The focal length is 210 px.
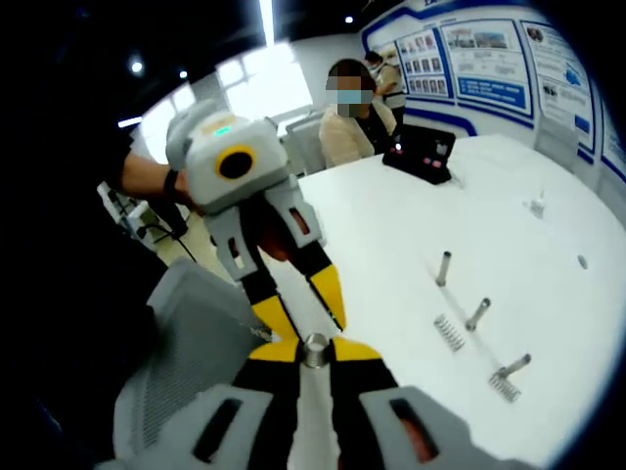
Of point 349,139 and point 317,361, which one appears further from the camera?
point 349,139

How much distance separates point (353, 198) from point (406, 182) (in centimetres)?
14.9

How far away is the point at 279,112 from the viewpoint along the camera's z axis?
11.657 ft

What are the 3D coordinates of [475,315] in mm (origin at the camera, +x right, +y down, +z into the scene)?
(180, 83, 170)

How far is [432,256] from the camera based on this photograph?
0.290 meters

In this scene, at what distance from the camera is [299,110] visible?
3590 millimetres

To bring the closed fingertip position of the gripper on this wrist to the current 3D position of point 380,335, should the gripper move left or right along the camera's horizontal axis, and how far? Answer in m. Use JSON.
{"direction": "right", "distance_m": 0.075}

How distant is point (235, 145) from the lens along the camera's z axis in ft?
0.349

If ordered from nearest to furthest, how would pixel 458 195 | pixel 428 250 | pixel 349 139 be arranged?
1. pixel 428 250
2. pixel 458 195
3. pixel 349 139

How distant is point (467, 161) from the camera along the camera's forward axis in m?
0.490

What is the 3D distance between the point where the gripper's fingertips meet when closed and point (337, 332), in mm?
136

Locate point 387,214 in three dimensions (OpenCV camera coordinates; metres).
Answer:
(0.147, -0.056, 0.401)

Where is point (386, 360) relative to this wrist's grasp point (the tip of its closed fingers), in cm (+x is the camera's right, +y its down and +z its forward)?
(7.8, 7.5, 7.5)

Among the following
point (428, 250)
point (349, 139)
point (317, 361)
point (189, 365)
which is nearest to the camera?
point (317, 361)

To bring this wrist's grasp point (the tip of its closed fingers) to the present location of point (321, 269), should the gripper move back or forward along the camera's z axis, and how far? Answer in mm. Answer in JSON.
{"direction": "forward", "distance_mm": 20}

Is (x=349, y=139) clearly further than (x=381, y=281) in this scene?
Yes

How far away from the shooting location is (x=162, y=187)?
216 mm

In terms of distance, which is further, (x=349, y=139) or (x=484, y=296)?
(x=349, y=139)

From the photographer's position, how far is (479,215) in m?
0.314

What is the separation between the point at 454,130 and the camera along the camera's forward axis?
204.3cm

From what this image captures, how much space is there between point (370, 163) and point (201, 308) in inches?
24.66

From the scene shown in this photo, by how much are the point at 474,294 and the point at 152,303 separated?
0.413m

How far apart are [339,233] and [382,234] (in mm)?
84

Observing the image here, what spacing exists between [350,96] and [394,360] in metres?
0.828

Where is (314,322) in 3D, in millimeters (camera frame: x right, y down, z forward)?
(-3, 111, 269)

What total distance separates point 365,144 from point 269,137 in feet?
2.656

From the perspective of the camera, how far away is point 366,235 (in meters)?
0.374
